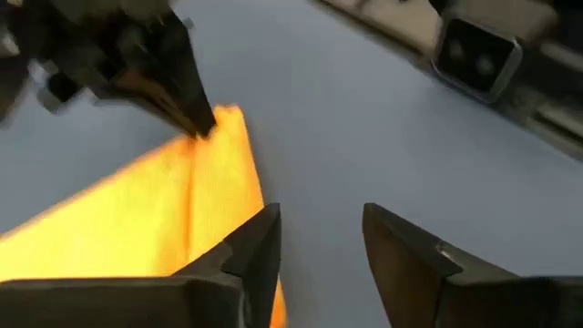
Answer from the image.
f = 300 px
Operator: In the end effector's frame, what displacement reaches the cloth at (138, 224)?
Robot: left by 125 millimeters / down by 59 millimeters / forward by 92 millimeters
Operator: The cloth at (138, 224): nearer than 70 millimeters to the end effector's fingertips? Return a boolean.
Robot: false
